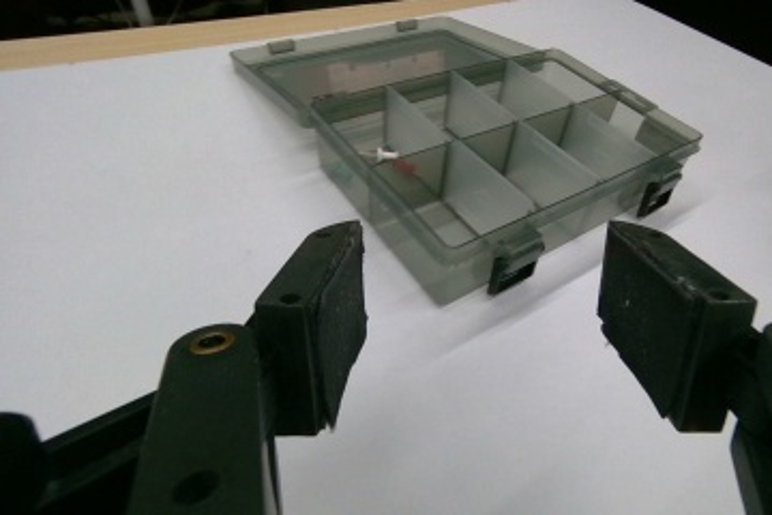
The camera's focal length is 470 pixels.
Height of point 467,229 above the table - 0 millimeters.
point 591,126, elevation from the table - 35 millimeters.
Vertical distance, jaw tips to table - 94 millimeters.
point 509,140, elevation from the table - 28 millimeters.
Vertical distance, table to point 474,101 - 33 millimeters.
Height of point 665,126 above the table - 36 millimeters.
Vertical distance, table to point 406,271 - 0 millimeters.
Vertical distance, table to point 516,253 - 29 millimeters.
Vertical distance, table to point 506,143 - 26 millimeters.
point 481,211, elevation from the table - 18 millimeters.
